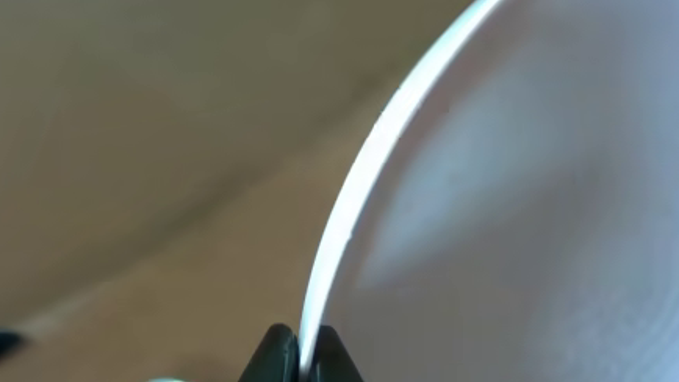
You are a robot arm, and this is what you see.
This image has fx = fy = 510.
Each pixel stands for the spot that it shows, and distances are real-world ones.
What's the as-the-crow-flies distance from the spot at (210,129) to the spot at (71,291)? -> The distance is about 15.6 inches.
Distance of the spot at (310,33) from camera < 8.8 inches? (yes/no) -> No.
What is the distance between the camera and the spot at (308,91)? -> 20.1 inches, roughly.
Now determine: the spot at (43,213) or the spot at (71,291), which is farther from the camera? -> Looks like the spot at (71,291).
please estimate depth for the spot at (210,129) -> Somewhere near 20.4 inches.
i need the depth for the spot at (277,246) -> Depth: 20.3 inches.
